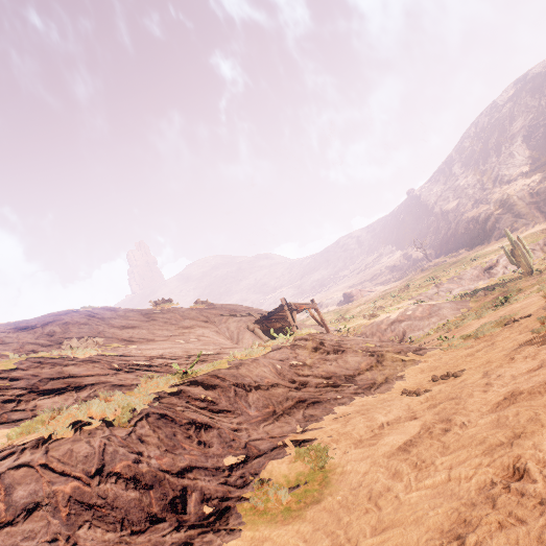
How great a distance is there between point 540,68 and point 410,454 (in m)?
110

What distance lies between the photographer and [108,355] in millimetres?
10298

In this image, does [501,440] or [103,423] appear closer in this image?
[501,440]

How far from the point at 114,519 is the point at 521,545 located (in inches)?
159

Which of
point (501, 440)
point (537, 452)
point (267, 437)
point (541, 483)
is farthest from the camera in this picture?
point (267, 437)

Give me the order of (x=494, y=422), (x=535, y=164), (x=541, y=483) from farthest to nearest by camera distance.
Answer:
(x=535, y=164), (x=494, y=422), (x=541, y=483)

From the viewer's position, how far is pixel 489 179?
72878 millimetres

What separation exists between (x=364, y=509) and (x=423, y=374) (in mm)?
5722

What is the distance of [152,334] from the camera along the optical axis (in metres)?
14.6

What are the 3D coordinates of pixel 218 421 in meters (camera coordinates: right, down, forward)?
(-0.99, 2.74, 6.03)

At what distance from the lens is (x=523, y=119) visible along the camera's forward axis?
244 ft

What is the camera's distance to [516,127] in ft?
247

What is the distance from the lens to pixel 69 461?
13.8 feet

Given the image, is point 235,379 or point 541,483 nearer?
point 541,483

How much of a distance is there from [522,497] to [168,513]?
3.77 m

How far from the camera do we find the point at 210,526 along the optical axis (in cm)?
379

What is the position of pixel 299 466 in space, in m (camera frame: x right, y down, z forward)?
(0.38, 2.81, 4.69)

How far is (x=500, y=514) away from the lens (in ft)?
7.79

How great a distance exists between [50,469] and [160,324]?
478 inches

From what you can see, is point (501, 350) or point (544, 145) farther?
point (544, 145)

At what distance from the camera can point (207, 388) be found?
6772 millimetres

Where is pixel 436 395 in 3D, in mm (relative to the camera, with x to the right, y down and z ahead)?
(3079, 2314, 6047)

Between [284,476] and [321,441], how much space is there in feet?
3.29
